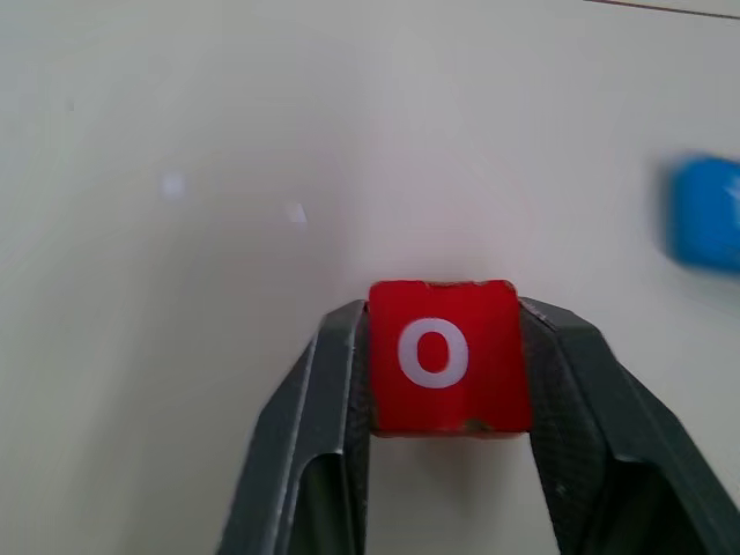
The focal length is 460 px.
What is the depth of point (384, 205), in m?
0.119
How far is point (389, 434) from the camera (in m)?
0.087
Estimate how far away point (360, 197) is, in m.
0.119
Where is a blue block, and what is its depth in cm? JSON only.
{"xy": [704, 213], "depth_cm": 11.2}
